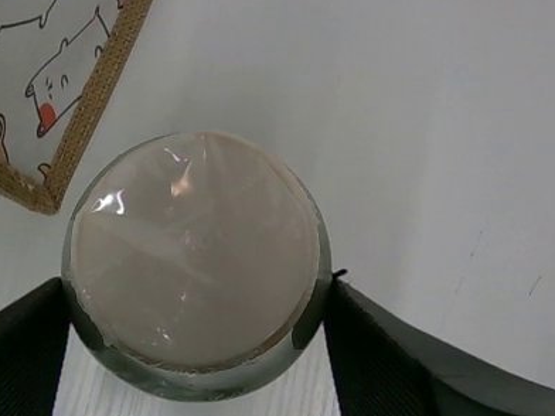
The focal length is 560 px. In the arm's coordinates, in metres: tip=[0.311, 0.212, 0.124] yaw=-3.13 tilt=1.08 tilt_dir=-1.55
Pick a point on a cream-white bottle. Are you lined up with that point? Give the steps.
Cream-white bottle: at (194, 253)
Going straight down, the gripper lands at: (198, 288)
Error right in the image ≈ 0.000 m
Error up in the image ≈ 0.007 m
Image right, in the arm's axes = (cos(yaw), sin(yaw)) = (cos(-3.13), sin(-3.13)) = (-1.000, -0.012)
Image up, in the arm's axes = (-sin(yaw), cos(yaw)) = (0.012, -1.000)
Move = error right × image right + error up × image up = 0.000 × (-1.000, -0.012) + 0.007 × (0.012, -1.000) = (0.000, -0.007) m
Target = tip + move = (0.311, 0.212) + (0.000, -0.007) = (0.311, 0.205) m
Length of the move = √(0.000² + (-0.007)²) = 0.007 m
Lined up (within 0.02 m)? 0.007 < 0.02, so yes
